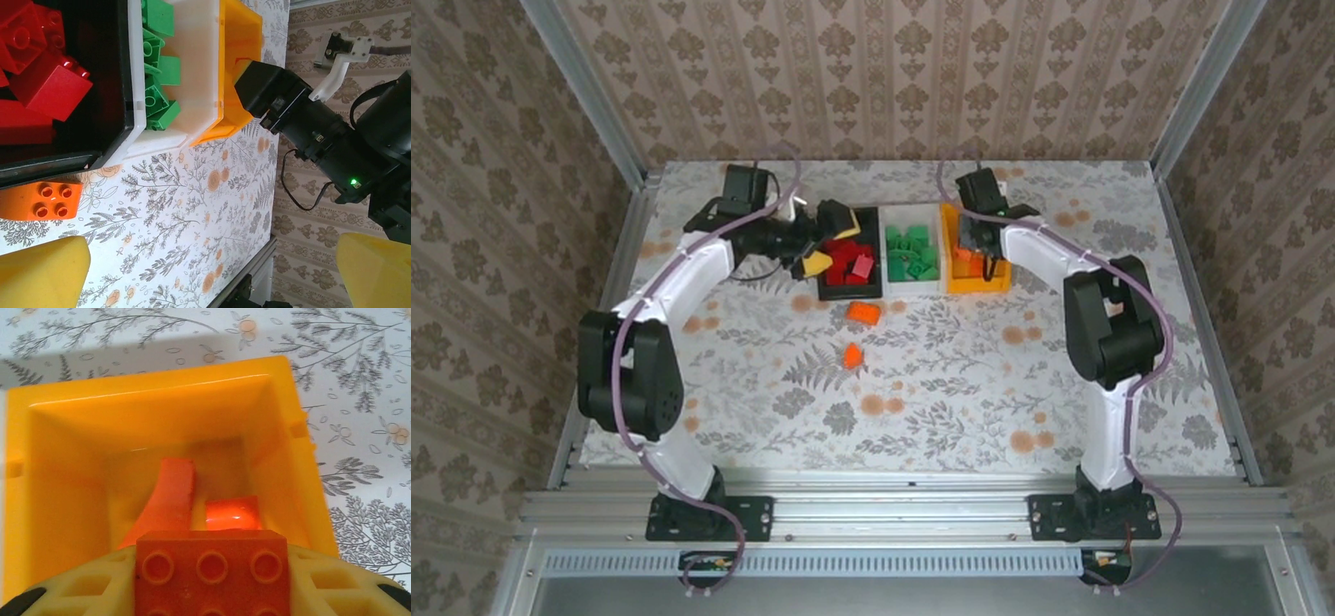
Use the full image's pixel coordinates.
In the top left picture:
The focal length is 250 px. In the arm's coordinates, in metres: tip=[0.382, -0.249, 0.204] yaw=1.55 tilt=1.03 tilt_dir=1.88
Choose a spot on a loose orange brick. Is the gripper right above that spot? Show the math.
Loose orange brick: pixel (40, 200)
Where the gripper would land: (30, 186)
Offset right in the picture ≈ 0.010 m
Offset up in the picture ≈ -0.017 m
Picture right, in the arm's axes = (cos(yaw), sin(yaw)) = (cos(1.55), sin(1.55)) = (0.021, 1.000)
Picture up, in the arm's axes = (-sin(yaw), cos(yaw)) = (-1.000, 0.021)
Move = offset right × picture right + offset up × picture up = 0.010 × (0.021, 1.000) + (-0.017) × (-1.000, 0.021) = (0.017, 0.010) m
Target = tip + move = (0.382, -0.249) + (0.017, 0.010) = (0.399, -0.239) m
Distance to move = √(0.017² + 0.010²) = 0.01972 m
Lined up (within 0.02 m)? 0.01972 < 0.02, so yes
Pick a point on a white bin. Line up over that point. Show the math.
White bin: pixel (192, 64)
Where the gripper would land: (30, 186)
Offset right in the picture ≈ 0.163 m
Offset up in the picture ≈ 0.102 m
Picture right, in the arm's axes = (cos(yaw), sin(yaw)) = (cos(1.55), sin(1.55)) = (0.021, 1.000)
Picture up, in the arm's axes = (-sin(yaw), cos(yaw)) = (-1.000, 0.021)
Move = offset right × picture right + offset up × picture up = 0.163 × (0.021, 1.000) + 0.102 × (-1.000, 0.021) = (-0.099, 0.165) m
Target = tip + move = (0.382, -0.249) + (-0.099, 0.165) = (0.283, -0.084) m
Distance to move = √((-0.099)² + 0.165²) = 0.192 m
Lined up before moving (within 0.02 m)? 0.192 ≥ 0.02, so no
